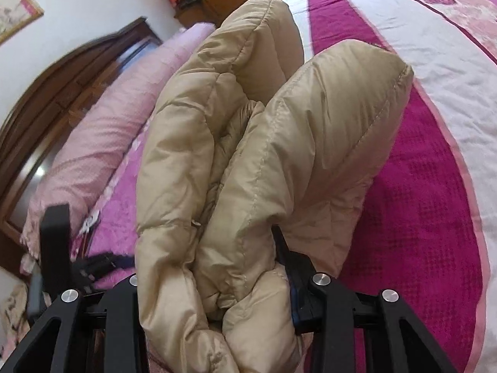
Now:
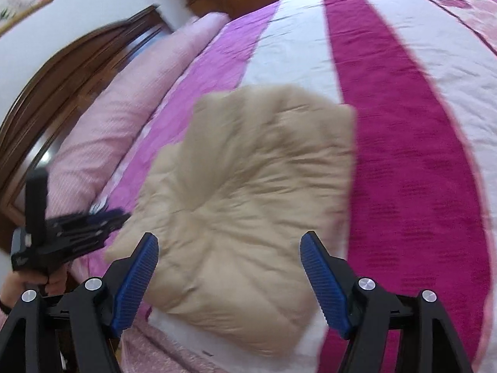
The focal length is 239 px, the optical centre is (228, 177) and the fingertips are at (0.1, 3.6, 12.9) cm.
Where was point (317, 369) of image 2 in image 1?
out of view
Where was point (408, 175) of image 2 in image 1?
[392, 180]
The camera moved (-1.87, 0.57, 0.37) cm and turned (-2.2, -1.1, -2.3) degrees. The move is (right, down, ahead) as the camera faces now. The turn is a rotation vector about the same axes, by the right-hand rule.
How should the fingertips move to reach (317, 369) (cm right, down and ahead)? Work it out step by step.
Match in image 1: out of view, so can't triangulate
Depth by eye ≈ 17.4 cm
Right of the camera ≈ 9.3 cm
Down from the camera ≈ 19.9 cm
From the fingertips = (right, down, depth) − fingertips = (9.3, 19.9, 17.4) − (0.1, 3.6, 12.9) = (9.2, 16.3, 4.5) cm
Between the fingers? no
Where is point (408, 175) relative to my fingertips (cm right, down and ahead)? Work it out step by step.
Match in image 1: (392, 180)
Lens distortion: too large to triangulate
Depth by eye ≈ 23.5 cm
Right of the camera ≈ 22.4 cm
Down from the camera ≈ -0.2 cm
From the fingertips = (right, down, depth) − fingertips = (22.4, -0.2, 23.5) − (0.1, 3.6, 12.9) = (22.3, -3.8, 10.6) cm
Between the fingers? no
